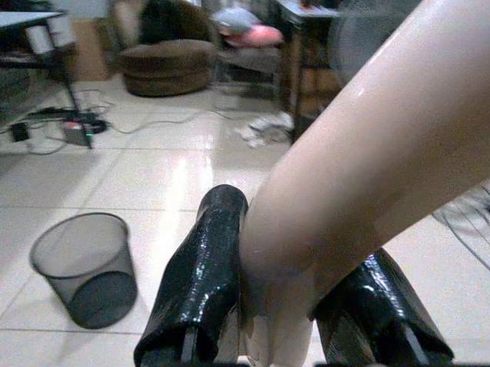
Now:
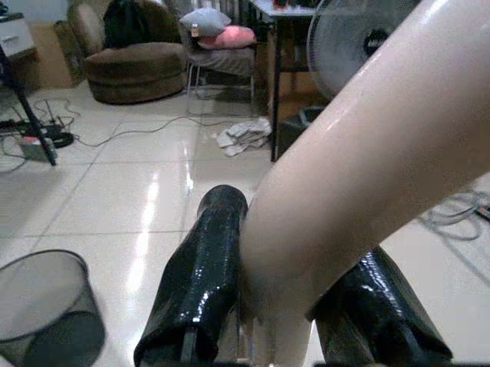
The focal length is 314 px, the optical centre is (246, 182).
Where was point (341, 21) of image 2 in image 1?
[363, 22]
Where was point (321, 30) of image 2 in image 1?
[344, 30]
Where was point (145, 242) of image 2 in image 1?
[174, 219]
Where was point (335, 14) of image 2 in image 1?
[358, 15]
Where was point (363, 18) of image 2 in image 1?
[385, 19]
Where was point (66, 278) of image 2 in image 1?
[106, 241]
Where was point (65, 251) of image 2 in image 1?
[108, 217]
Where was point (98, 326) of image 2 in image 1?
[132, 285]
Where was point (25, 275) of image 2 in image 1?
[74, 235]
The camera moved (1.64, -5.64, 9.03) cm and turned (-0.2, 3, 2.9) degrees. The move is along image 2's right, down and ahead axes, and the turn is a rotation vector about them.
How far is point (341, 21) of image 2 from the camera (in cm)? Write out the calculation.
Same point in image 1: (363, 22)
Lens distortion: small
Without the rotation = (363, 22) rotated by (0.2, -3, -2.9) degrees = (337, 18)
Parallax in x = 337 - 341 = -4 px, too small to triangulate
Depth ≈ 95.2 cm
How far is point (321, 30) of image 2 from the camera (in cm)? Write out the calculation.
Same point in image 1: (344, 30)
Lens distortion: small
Without the rotation = (344, 30) rotated by (0.2, -3, -2.9) degrees = (319, 27)
Parallax in y = 27 - 30 = -3 px, too small to triangulate
Depth ≈ 95.6 cm
